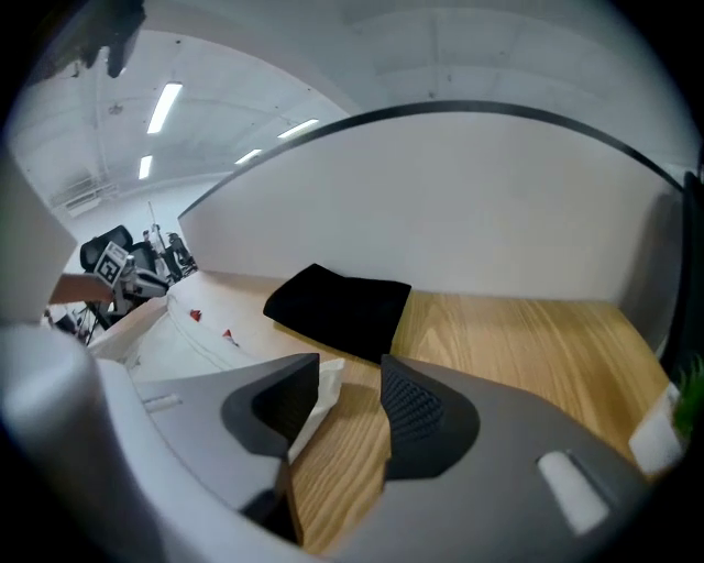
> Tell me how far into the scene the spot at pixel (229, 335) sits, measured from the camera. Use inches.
7.8 inches
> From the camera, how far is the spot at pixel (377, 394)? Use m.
0.122 metres
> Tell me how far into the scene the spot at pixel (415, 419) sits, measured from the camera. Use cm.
6.8 centimetres
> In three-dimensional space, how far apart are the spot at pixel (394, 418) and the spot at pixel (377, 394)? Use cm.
3.5 centimetres
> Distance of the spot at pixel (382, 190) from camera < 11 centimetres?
No
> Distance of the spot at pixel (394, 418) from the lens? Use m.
0.087 metres
